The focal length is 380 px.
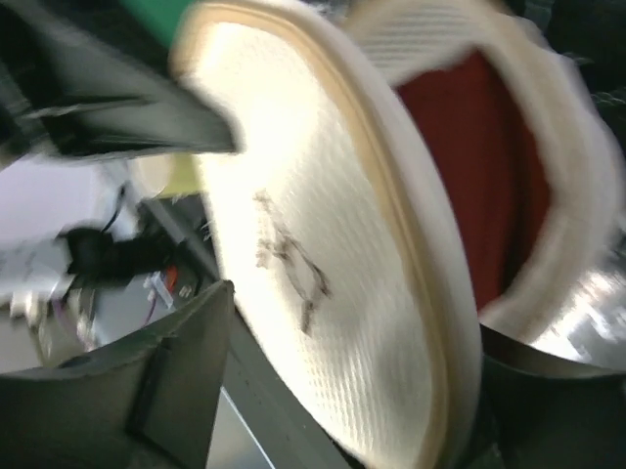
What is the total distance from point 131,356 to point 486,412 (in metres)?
0.070

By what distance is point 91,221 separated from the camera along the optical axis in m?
0.822

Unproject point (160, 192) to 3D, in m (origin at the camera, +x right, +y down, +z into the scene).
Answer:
(-0.138, -0.041, 0.339)

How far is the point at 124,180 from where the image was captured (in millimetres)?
673

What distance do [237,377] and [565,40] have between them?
47.8 centimetres

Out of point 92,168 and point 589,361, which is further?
point 92,168

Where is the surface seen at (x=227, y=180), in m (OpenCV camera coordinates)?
(-0.038, -0.025, 0.164)

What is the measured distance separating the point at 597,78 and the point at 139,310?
728 millimetres

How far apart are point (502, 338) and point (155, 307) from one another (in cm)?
65.5

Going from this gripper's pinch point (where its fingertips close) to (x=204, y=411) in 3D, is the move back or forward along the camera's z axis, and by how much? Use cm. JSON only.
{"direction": "back", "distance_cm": 4.0}

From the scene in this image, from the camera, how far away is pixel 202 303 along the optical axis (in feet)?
0.376

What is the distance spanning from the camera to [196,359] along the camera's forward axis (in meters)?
0.102

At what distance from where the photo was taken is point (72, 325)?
100.2 centimetres

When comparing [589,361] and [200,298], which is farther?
[589,361]

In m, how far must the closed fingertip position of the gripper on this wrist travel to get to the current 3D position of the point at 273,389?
0.345

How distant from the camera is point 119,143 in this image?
0.158 meters

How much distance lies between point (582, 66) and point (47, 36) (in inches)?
10.00

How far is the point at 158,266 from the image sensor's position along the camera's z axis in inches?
22.21

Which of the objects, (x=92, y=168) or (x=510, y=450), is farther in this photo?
(x=92, y=168)

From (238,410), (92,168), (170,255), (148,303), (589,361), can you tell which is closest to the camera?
(589,361)

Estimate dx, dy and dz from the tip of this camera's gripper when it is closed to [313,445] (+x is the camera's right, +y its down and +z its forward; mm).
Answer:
(-2, 205, 265)

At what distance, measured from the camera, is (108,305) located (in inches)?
32.66

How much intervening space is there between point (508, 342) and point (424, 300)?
26 mm

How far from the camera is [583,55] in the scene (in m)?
0.209

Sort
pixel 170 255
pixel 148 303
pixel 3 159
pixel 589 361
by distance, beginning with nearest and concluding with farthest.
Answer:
1. pixel 3 159
2. pixel 589 361
3. pixel 170 255
4. pixel 148 303

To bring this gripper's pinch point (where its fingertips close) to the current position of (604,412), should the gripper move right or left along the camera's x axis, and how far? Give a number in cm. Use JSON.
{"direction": "right", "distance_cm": 3.6}

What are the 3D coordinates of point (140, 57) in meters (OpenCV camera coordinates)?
(-0.065, -0.067, 0.139)
